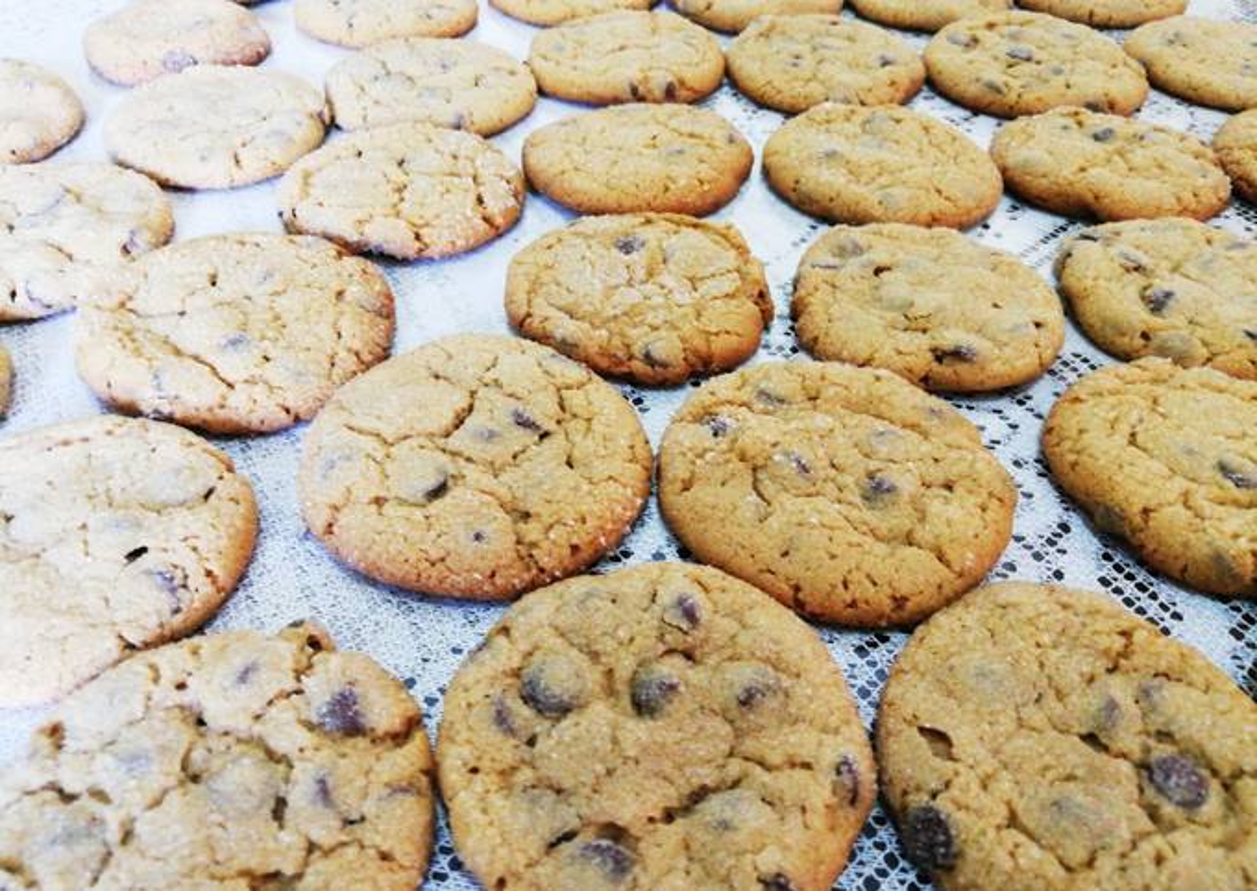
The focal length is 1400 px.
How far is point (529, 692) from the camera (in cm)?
25.4
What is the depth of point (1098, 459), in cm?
29.9
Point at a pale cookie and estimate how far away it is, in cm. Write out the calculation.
Pixel: (836, 488)
Endpoints: (666, 444), (1006, 537)
Apparent size = √((1006 - 666)² + (537 - 444)²) = 352 px
Physical size ≈ 7.3 cm
Depth = focal length × physical size / apparent size = 1400 × 7.3 / 352 = 29.0 cm
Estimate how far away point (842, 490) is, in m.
0.29
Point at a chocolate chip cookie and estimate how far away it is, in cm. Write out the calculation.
Pixel: (475, 468)
Endpoints: (298, 483), (649, 457)
Apparent size = √((649 - 298)² + (483 - 457)²) = 352 px
Physical size ≈ 7.3 cm
Depth = focal length × physical size / apparent size = 1400 × 7.3 / 352 = 29.0 cm
